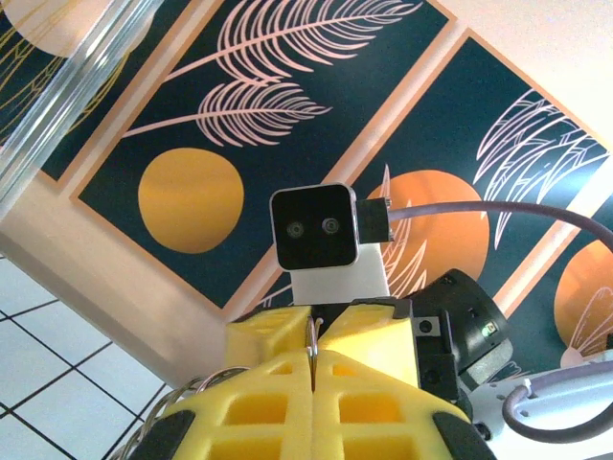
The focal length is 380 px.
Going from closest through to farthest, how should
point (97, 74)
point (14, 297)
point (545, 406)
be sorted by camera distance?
1. point (545, 406)
2. point (14, 297)
3. point (97, 74)

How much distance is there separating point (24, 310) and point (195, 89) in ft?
1.335

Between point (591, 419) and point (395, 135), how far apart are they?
0.466 meters

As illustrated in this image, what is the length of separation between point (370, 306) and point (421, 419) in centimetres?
9.1

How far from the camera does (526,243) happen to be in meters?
0.635

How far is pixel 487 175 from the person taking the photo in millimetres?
627

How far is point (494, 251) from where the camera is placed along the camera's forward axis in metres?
0.636

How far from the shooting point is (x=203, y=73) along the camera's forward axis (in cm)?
62.0

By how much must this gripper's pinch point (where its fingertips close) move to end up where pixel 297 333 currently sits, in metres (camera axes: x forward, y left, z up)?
(0.037, 0.004, -0.001)

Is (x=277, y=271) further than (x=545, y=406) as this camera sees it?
Yes

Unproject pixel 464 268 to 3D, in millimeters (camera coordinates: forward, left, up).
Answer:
(639, -270, -62)

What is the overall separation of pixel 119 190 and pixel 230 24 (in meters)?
0.330

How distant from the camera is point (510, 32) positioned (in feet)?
2.006

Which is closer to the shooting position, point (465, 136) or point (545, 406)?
point (545, 406)

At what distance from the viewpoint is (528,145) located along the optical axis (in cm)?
62.3

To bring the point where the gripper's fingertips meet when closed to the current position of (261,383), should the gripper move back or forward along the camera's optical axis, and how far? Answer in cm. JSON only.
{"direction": "back", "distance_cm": 2.0}

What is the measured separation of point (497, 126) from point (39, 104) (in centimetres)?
73.6

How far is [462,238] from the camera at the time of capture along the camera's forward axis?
25.00 inches

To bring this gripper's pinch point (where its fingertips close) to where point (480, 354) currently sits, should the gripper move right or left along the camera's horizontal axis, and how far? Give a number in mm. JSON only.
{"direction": "right", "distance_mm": 110}

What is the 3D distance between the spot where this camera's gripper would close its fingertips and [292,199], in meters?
0.114

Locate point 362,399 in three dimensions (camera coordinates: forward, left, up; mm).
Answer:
(71, -11, -32)

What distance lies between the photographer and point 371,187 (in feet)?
2.069

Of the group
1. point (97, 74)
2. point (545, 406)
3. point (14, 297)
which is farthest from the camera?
point (97, 74)

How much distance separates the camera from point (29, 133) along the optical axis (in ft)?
1.958

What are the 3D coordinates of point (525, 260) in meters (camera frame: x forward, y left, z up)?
(0.637, -0.374, -0.047)

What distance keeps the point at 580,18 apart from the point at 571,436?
25.86 inches
